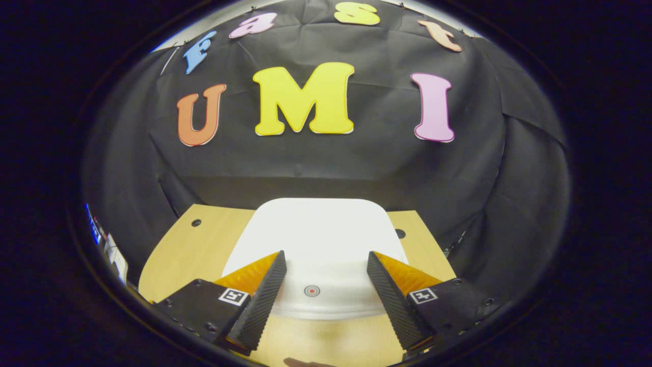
distance the spot at [439, 122] to the spot at [432, 217] (inches):
19.4
range to the spot at [275, 244] (inches):
7.2
the spot at [261, 183] depth (from camera) (inches):
24.1
